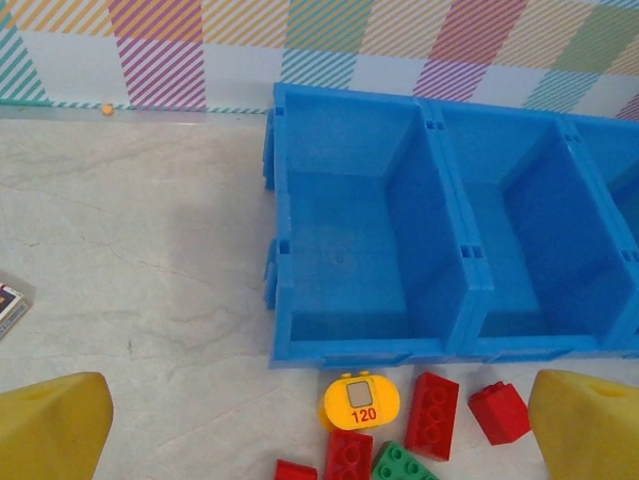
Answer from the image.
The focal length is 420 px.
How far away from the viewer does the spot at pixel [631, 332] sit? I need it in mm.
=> Approximately 369 mm.
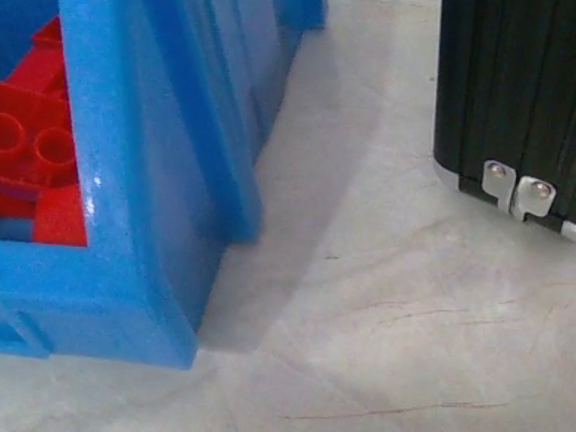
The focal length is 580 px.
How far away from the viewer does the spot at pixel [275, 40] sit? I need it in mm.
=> Approximately 240 mm.
